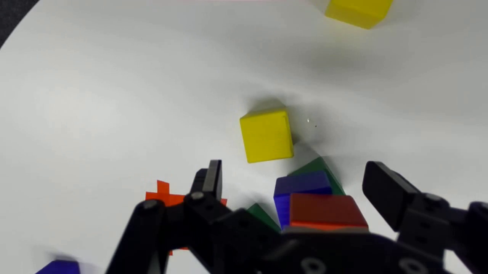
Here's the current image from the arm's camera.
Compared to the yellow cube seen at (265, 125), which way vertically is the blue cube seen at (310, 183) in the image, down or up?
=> down
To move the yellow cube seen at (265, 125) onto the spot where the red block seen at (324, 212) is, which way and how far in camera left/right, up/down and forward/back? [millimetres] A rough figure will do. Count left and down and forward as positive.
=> [-34, 66, -83]
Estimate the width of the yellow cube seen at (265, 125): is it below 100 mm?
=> Yes
